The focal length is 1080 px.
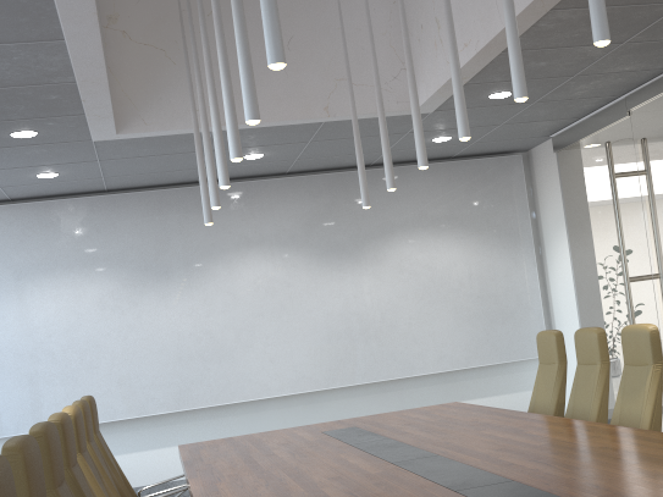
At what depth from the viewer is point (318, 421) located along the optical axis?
12549 millimetres

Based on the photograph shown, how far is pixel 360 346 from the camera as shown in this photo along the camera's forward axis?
492 inches

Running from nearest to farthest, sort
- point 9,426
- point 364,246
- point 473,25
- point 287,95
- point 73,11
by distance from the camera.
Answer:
point 73,11
point 473,25
point 287,95
point 9,426
point 364,246

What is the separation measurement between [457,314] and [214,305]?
2.83 metres

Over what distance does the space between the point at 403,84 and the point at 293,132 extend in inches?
45.5

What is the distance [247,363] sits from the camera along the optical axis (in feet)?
40.3

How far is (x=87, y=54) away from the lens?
6840 mm

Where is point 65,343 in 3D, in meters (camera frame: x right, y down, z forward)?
(-2.86, 1.04, 11.99)

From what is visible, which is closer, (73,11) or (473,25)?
(73,11)

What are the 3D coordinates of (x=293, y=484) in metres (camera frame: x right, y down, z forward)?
(-0.19, 1.17, 5.34)

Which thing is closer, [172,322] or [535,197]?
[172,322]

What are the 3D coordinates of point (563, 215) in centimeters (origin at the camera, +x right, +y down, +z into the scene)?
(267, -38, 1233)

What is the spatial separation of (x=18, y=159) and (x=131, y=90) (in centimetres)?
133

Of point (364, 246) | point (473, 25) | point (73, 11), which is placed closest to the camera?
point (73, 11)

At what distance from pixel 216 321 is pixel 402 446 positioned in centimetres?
623

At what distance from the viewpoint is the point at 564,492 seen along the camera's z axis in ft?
13.1

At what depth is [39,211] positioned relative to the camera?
12095 mm

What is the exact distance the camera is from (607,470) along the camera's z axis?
4.33 metres

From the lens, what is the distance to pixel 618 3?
7066 mm

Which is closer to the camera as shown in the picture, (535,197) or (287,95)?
(287,95)

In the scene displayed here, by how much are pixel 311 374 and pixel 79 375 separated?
2525 millimetres

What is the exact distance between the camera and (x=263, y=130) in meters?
9.93

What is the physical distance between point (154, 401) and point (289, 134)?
3616 mm
